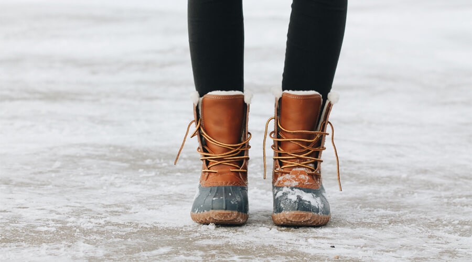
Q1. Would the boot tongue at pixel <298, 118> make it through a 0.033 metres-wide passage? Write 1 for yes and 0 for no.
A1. 0

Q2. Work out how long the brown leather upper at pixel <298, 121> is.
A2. approximately 0.17 metres

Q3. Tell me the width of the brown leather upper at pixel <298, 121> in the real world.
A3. approximately 0.09 metres

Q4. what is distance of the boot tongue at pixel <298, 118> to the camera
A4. approximately 1.78 metres

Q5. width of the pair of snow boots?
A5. approximately 0.30 metres

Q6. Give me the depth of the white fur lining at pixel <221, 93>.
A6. approximately 1.77 metres

